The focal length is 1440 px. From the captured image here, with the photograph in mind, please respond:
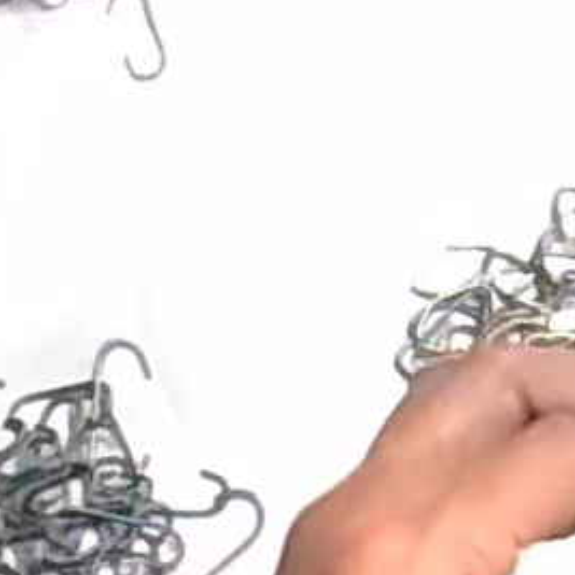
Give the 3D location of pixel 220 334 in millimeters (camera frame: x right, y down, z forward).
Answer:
(-22, 16, 485)

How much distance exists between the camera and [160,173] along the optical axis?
51.1 centimetres

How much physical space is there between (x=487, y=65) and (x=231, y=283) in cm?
12.3

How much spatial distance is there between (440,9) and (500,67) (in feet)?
0.114

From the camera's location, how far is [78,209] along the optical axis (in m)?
0.507

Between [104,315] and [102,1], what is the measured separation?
126 millimetres

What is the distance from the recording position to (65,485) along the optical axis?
0.467 m

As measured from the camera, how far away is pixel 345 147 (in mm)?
508

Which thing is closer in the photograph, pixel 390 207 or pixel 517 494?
pixel 517 494

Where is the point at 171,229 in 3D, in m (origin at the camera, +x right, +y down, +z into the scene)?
(-0.040, -0.020, 0.501)

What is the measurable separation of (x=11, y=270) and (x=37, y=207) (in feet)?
0.080

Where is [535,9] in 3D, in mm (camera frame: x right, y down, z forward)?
(92, -103, 525)

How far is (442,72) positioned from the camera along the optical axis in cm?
51.6

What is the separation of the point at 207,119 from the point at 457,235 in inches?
3.97

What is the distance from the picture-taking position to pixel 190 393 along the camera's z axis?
1.565 feet

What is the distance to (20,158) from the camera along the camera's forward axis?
0.517m

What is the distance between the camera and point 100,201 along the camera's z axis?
0.508 metres

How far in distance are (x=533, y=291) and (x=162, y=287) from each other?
0.125 metres

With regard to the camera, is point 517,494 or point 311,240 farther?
point 311,240

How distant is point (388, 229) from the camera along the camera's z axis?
49.3cm
